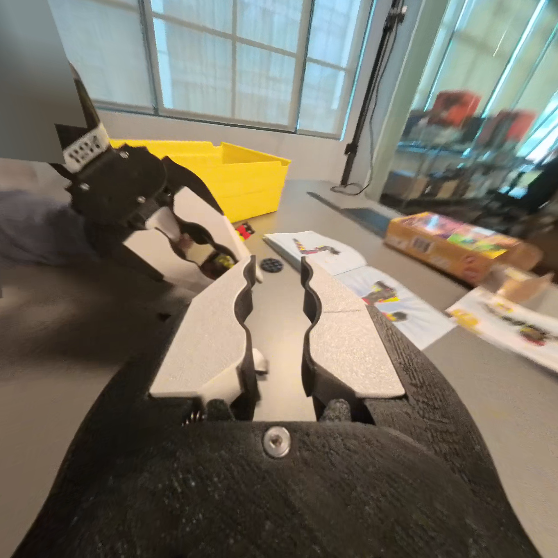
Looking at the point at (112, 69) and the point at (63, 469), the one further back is the point at (112, 69).
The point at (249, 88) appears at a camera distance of 8.0 ft.
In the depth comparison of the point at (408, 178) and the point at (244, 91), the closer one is the point at (244, 91).
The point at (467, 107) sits 10.0 ft from the camera.
